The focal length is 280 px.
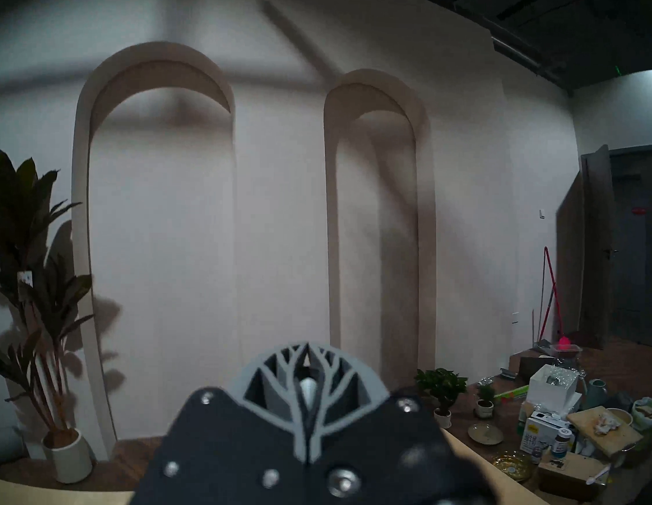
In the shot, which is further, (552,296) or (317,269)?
(552,296)

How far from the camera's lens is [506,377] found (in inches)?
82.53

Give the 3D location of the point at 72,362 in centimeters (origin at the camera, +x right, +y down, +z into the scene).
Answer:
(-122.5, 52.8, 111.0)

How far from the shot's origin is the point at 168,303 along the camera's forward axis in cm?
145.6

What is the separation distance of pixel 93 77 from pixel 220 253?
1142 mm

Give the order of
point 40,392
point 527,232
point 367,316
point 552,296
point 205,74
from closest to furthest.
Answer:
1. point 40,392
2. point 205,74
3. point 367,316
4. point 527,232
5. point 552,296

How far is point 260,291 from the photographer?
1451 mm

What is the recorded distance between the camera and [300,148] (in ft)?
5.03

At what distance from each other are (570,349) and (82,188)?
3788 millimetres

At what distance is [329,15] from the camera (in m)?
1.61

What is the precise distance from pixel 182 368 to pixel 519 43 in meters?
4.13

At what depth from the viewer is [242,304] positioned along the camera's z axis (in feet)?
4.64

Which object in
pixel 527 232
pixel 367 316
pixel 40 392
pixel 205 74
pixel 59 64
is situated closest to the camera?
pixel 40 392

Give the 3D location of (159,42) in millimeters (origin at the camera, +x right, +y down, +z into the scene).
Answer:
(-850, -1105, 1247)

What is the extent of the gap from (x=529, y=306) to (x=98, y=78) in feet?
12.34

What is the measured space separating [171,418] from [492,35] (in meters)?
4.11

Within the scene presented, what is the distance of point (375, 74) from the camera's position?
5.773 ft

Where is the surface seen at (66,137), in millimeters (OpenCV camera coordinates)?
(-1220, -561, 1088)

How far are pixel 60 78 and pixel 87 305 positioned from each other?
46.29 inches

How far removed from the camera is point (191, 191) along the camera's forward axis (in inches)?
59.11

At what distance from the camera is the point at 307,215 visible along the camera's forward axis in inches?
60.93

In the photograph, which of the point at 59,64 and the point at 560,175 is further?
the point at 560,175

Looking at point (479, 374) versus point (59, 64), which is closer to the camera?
point (59, 64)
